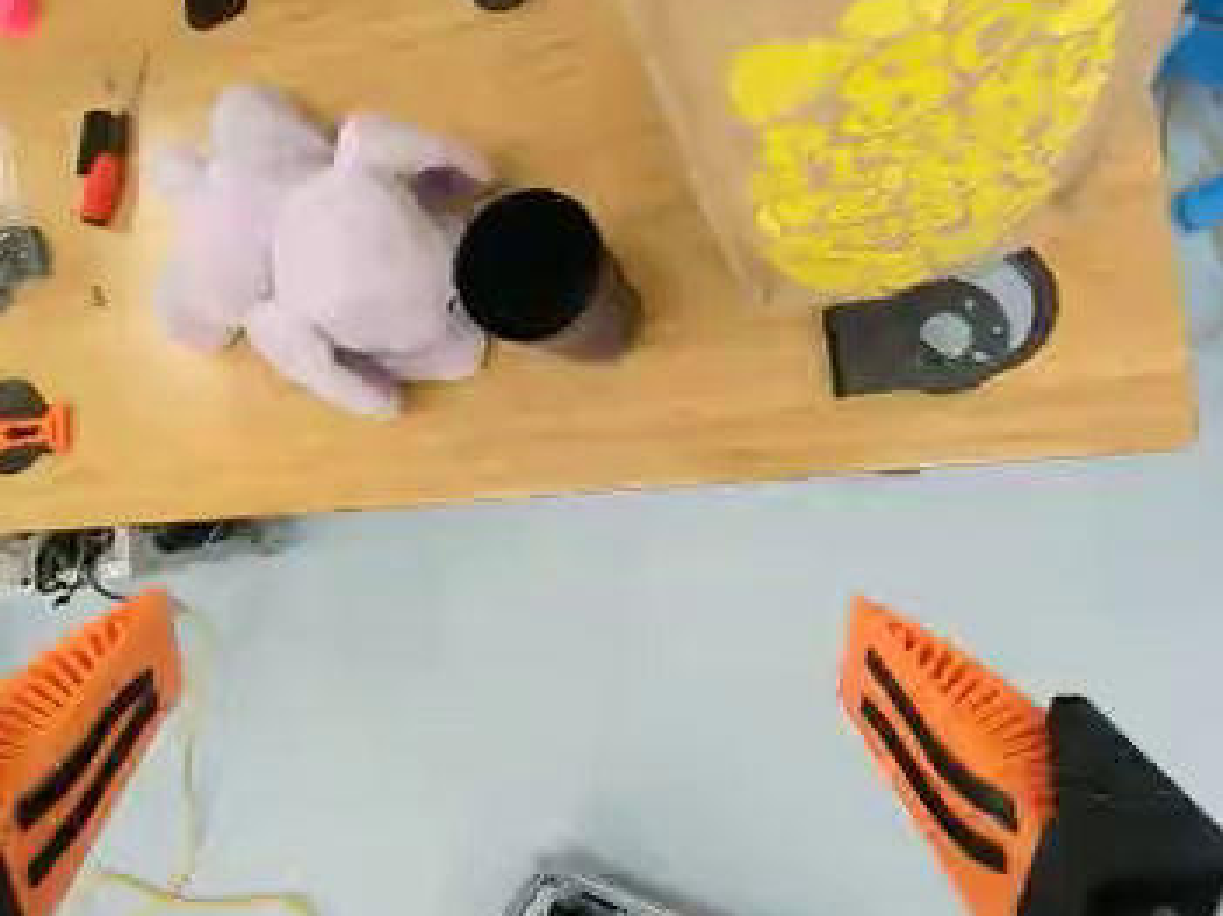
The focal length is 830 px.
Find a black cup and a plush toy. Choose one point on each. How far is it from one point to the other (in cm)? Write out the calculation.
Black cup: pixel (538, 276), depth ≈ 56.6 cm
Plush toy: pixel (315, 245), depth ≈ 51.7 cm
Difference across the image ≈ 14.1 cm
Depth difference = 56.6 - 51.7 = 4.9 cm
Total distance = √(difference across the image² + depth difference²) = √(14.1² + 4.9²) = 14.9 cm
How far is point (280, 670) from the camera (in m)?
1.509
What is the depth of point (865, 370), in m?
0.559
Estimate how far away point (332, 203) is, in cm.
51.7
